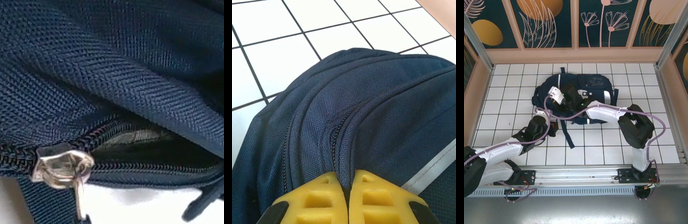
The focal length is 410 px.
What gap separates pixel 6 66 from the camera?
74 millimetres

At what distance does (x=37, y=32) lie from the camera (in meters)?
0.07

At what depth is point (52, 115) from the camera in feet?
0.27

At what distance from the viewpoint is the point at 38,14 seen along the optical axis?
76 millimetres

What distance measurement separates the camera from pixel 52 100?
0.08 m

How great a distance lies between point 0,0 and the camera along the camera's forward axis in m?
0.07

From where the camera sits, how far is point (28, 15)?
2.93 inches

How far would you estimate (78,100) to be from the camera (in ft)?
0.28

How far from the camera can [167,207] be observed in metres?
0.20
